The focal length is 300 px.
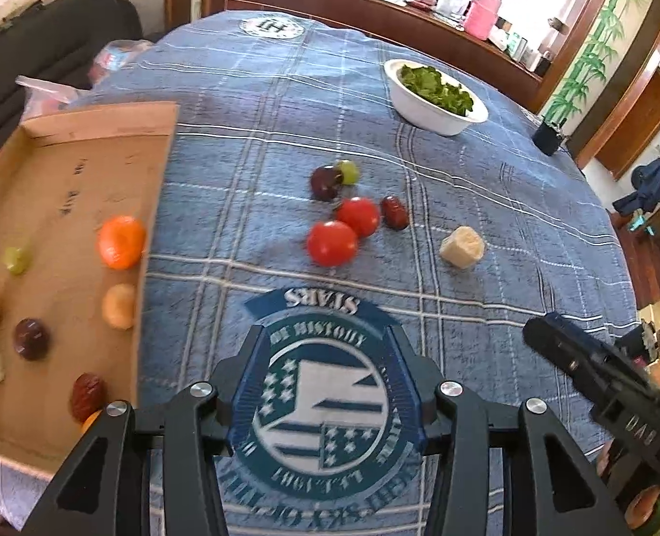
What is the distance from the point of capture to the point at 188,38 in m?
0.359

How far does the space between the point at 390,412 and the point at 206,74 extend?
16.99 inches

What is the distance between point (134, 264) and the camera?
16.6cm

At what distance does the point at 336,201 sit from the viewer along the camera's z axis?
0.821ft

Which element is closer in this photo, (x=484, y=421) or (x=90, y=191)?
(x=484, y=421)

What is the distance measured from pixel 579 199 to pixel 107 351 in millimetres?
655

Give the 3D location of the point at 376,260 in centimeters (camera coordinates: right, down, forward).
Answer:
(3.6, -0.6, 22.9)

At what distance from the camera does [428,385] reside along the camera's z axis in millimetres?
82

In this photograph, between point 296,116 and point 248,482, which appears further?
point 296,116

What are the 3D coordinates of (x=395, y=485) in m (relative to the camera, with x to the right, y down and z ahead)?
(0.042, 0.139, 0.149)

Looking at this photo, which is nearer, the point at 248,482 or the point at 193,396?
the point at 193,396

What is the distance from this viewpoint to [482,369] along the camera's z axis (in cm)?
20.1

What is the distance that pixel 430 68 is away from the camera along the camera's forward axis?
323 millimetres

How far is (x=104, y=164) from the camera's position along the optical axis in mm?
207

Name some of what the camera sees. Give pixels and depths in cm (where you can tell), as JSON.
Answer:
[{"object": "cardboard tray", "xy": [73, 140]}, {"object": "pale chunk", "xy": [461, 247], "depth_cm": 22.7}, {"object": "dark plum", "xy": [30, 338]}, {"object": "red date", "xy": [393, 212], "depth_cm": 24.1}, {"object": "green grape", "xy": [16, 260]}]

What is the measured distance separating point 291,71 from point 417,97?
18.7 centimetres

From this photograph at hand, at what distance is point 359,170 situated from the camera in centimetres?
27.6

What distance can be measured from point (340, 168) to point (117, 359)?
0.735 feet
